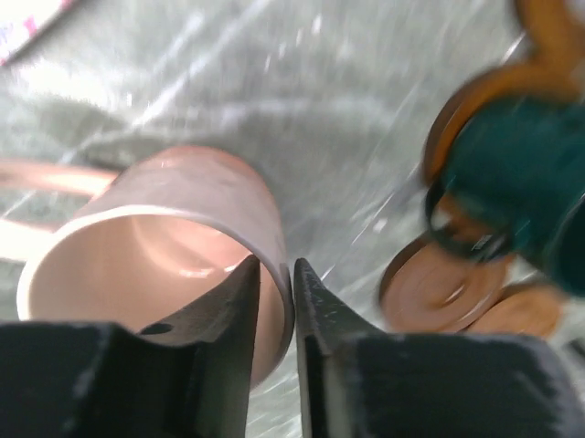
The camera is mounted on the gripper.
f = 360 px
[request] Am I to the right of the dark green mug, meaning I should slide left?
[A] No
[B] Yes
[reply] A
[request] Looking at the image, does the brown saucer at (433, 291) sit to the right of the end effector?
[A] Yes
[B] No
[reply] A
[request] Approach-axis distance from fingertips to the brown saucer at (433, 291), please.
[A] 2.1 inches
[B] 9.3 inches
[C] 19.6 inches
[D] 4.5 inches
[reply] A
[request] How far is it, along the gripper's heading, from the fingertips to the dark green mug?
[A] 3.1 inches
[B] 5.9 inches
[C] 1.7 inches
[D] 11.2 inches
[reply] C
